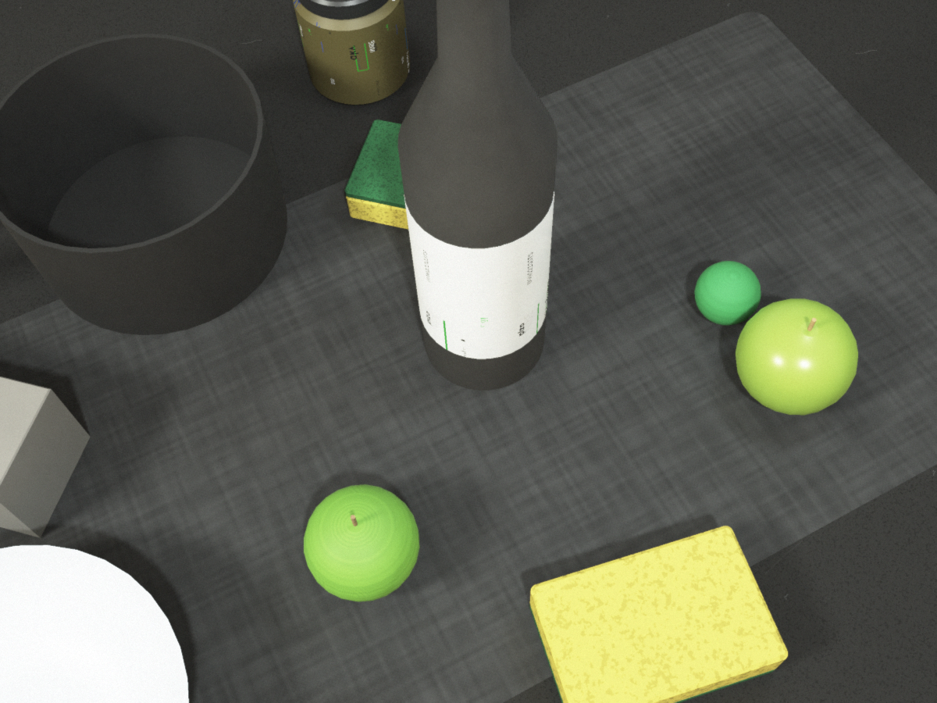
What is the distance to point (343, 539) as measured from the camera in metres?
0.53

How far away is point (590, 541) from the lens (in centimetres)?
58.8

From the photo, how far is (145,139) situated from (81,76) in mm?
73

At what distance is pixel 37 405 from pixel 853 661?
18.11 inches

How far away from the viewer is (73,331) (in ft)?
2.19

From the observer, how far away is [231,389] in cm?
64.3

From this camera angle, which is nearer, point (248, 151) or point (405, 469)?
point (405, 469)

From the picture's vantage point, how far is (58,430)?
23.32 inches

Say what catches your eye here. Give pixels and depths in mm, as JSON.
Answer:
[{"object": "sponge", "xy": [657, 624], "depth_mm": 533}]

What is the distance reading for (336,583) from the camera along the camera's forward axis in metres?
0.54

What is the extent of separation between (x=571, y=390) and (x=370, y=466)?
130 millimetres

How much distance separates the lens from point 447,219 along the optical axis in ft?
1.61

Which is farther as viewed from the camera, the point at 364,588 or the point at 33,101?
the point at 33,101

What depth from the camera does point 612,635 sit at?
530 mm

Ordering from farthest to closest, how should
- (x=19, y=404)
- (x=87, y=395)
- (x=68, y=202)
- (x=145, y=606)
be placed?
(x=68, y=202) → (x=87, y=395) → (x=19, y=404) → (x=145, y=606)

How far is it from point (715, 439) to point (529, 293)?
152 mm

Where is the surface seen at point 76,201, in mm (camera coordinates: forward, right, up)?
(715, -269, 103)

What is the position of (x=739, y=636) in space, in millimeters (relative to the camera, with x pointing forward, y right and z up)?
(528, 137, -145)
